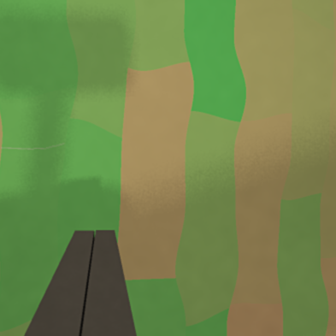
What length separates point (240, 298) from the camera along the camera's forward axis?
0.764ft

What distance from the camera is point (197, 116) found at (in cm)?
21.2

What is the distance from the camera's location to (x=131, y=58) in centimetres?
19.2

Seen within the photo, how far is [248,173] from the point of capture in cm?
23.0

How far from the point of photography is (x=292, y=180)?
0.24m

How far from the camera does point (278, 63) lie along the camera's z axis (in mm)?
235

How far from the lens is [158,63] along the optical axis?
199mm

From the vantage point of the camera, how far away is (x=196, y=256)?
21.7 cm

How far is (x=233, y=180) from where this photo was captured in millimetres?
226
